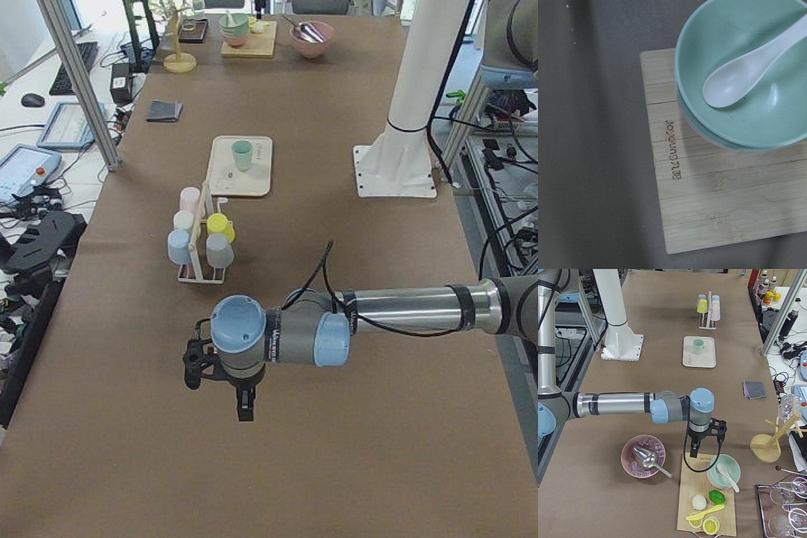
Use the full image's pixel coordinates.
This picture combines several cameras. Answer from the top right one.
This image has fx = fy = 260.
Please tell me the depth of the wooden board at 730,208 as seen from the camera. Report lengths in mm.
About 301 mm.
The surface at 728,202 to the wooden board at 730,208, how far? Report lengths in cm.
About 0.7 cm.
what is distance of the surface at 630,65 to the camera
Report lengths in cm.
About 31.7 cm.
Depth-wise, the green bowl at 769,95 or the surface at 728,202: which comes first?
The green bowl at 769,95.
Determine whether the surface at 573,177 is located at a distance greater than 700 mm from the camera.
No.
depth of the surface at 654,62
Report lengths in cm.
About 30.4 cm.
